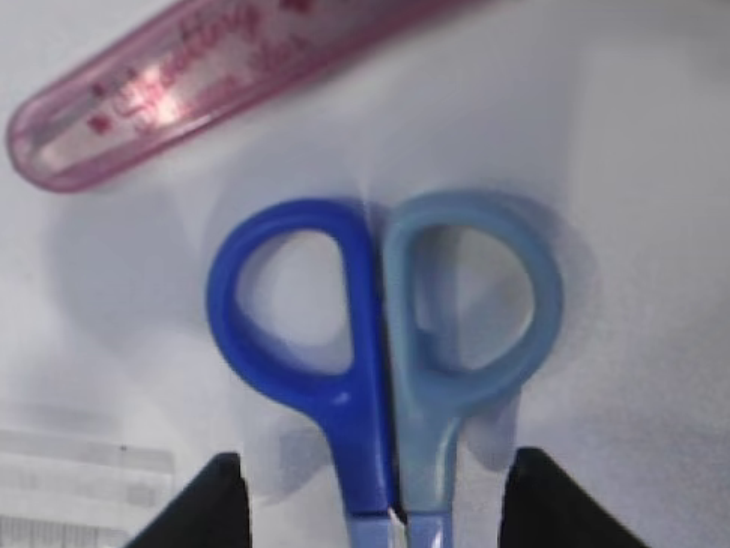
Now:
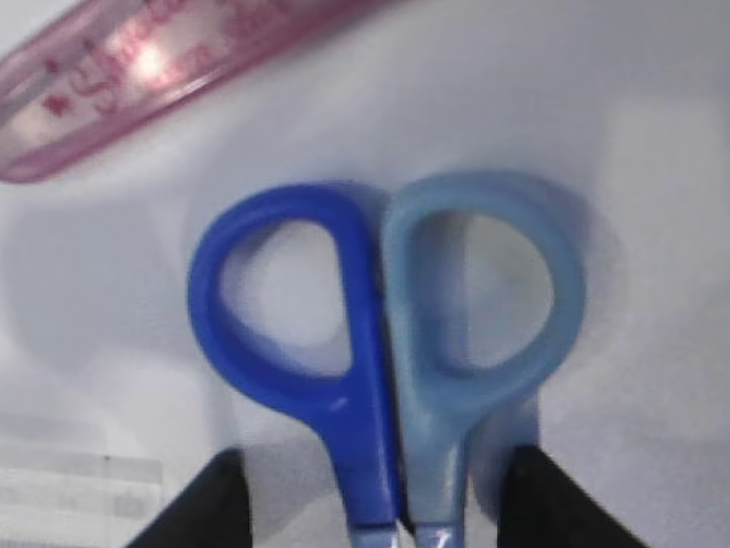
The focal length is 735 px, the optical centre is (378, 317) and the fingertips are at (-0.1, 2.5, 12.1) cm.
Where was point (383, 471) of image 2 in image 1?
[378, 462]
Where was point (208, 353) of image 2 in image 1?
[223, 350]
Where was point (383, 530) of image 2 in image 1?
[377, 519]
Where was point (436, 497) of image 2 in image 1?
[427, 488]
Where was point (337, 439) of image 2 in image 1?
[337, 431]
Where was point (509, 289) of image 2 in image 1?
[496, 296]
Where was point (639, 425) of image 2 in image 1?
[613, 425]
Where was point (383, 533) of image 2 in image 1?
[377, 522]
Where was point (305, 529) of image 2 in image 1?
[306, 516]
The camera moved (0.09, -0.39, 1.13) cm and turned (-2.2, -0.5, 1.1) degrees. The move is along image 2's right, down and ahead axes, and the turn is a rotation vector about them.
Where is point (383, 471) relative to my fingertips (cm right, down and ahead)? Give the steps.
Same point in image 1: (378, 462)
Lens distortion: small
With the camera's turn undone = (378, 462) rotated by (2.2, 0.5, -1.1) degrees = (387, 433)
Shift in y = 433 − 471 = -38 px
Pixels from centre = 433 − 317 = 116 px
Depth = (focal length × move down − pixels from centre × move ahead) ÷ shift = (735 × (-0.39) − 116 × 1.13) ÷ (-38) = (-286.65 − 131.08) ÷ (-38) = -417.73 ÷ (-38) = 11.0 cm
Right of the camera = (x − centre x) × depth ÷ focal length = (383 − 378) × 11.0 ÷ 735 = 0.1 cm
Down from the camera = (y − centre y) × depth ÷ focal length = (471 − 317) × 11.0 ÷ 735 = 2.3 cm
Offset = (right, down, depth) − fingertips = (0.1, 2.3, 11.0) − (-0.1, 2.5, 12.1) = (0.2, -0.2, -1.1) cm
If I closed now, would that point be between the fingertips? yes
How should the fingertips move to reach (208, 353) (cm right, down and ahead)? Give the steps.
Same point in image 1: (223, 350)
Lens distortion: small
With the camera's turn undone = (223, 350) rotated by (2.2, 0.5, -1.1) degrees = (230, 325)
Shift in y = 325 − 353 = -28 px
Pixels from centre = 325 − 317 = 8 px
Depth = (focal length × move down − pixels from centre × move ahead) ÷ shift = (735 × (-0.39) − 8 × 1.13) ÷ (-28) = (-286.65 − 9.04) ÷ (-28) = -295.69 ÷ (-28) = 10.6 cm
Right of the camera = (x − centre x) × depth ÷ focal length = (208 − 378) × 10.6 ÷ 735 = -2.5 cm
Down from the camera = (y − centre y) × depth ÷ focal length = (353 − 317) × 10.6 ÷ 735 = 0.5 cm
Offset = (right, down, depth) − fingertips = (-2.5, 0.5, 10.6) − (-0.1, 2.5, 12.1) = (-2.4, -2.0, -1.5) cm
If I closed now, would that point be between the fingertips? no
